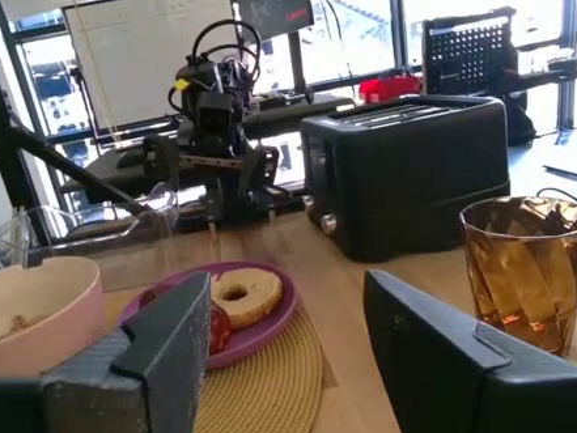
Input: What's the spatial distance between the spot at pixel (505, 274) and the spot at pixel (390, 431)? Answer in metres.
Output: Close to 0.141 m.
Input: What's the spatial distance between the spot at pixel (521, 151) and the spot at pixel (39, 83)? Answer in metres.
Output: Close to 4.136 m.
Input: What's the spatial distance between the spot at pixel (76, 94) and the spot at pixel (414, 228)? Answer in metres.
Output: Close to 3.554 m.
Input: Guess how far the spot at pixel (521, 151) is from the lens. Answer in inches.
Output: It's roughly 152.9 in from the lens.
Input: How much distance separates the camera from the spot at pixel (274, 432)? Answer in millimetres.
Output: That's 315 mm.
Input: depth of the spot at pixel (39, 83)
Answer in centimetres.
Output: 328.5 cm, roughly.
